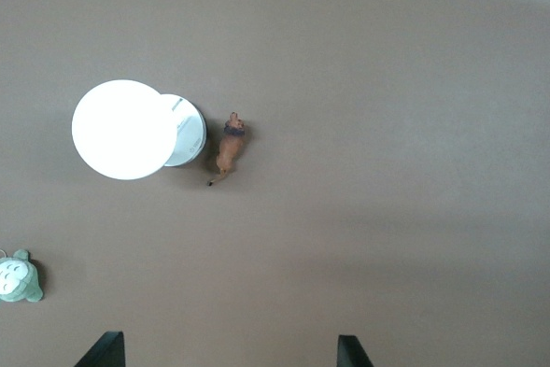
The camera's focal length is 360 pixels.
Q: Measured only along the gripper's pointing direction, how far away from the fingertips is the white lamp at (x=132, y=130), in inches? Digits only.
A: 10.4
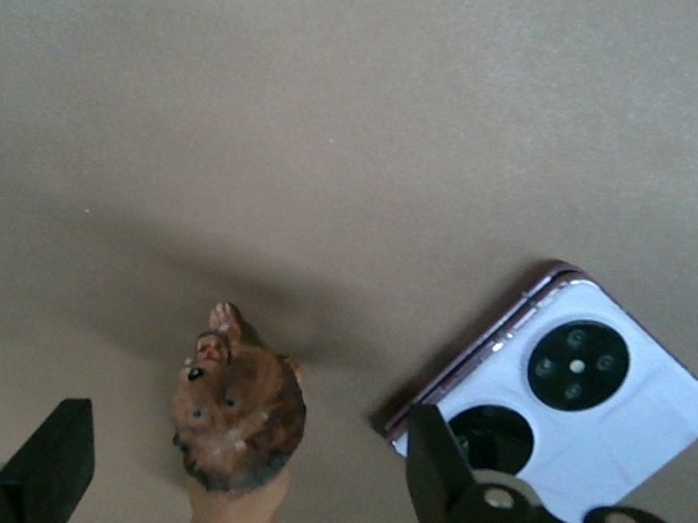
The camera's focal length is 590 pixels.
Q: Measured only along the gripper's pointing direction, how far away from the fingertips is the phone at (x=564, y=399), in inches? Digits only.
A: 1.1
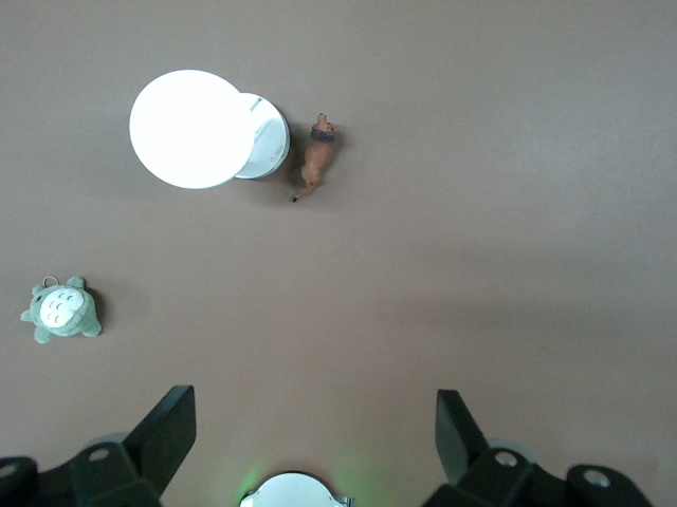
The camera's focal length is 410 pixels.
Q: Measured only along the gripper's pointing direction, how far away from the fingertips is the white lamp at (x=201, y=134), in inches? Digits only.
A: 9.7
